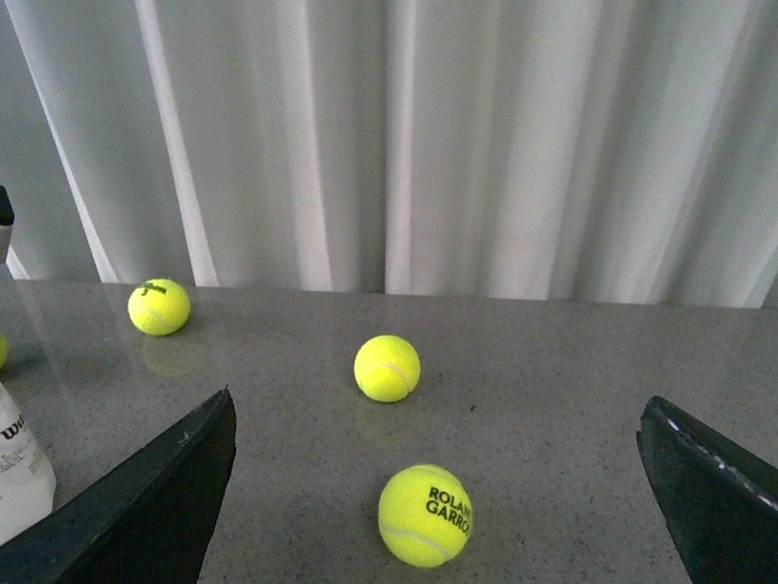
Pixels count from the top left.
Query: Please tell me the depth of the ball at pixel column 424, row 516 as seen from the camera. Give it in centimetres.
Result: I'd say 31.9 centimetres.
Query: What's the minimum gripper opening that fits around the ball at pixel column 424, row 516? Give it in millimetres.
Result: roughly 66 millimetres
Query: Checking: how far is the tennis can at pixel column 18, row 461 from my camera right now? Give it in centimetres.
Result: Close to 32.9 centimetres.
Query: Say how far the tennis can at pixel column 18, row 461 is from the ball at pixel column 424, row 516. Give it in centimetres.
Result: That's roughly 27.9 centimetres.
